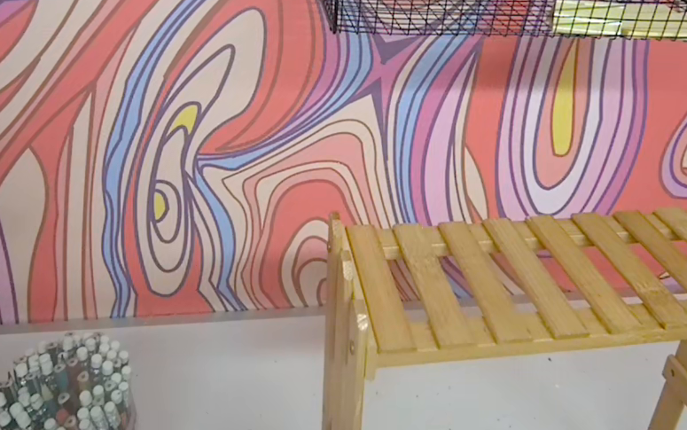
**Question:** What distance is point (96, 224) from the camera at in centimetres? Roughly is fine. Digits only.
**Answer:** 67

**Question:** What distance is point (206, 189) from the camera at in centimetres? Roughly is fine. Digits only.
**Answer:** 67

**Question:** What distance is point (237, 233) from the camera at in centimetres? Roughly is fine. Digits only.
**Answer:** 71

